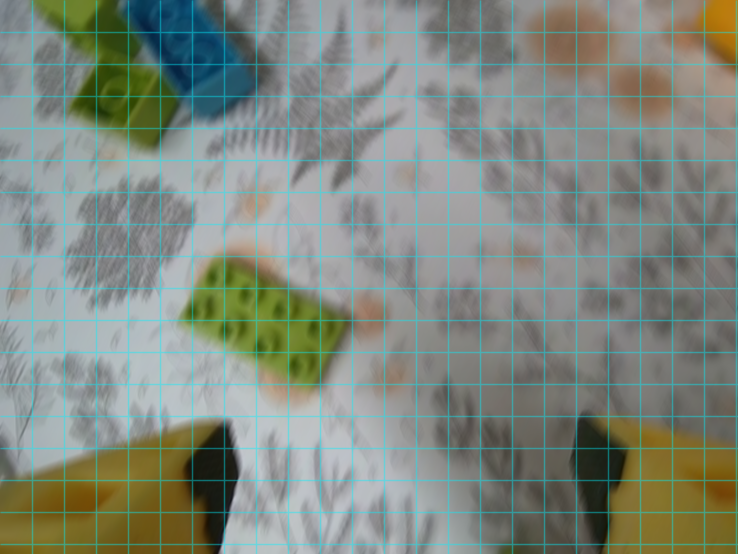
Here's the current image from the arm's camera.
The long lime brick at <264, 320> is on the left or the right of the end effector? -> Left.
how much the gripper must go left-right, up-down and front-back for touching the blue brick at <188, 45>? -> 0.095 m to the left, 0.067 m up, 0.169 m forward.
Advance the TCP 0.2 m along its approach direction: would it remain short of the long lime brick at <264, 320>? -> No.
